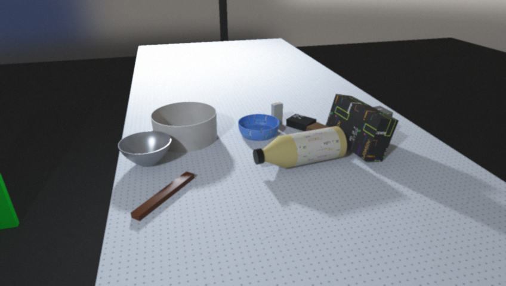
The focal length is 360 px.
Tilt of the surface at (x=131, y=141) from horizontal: 64 deg
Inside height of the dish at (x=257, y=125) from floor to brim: 2.6 cm
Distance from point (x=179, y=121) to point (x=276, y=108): 24.1 cm
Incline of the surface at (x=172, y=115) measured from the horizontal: 89 deg
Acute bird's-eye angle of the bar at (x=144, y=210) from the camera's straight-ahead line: 29 deg
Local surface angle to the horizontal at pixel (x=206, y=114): 89 deg
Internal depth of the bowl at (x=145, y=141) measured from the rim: 3.9 cm
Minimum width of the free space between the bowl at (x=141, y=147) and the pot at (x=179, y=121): 0.4 cm
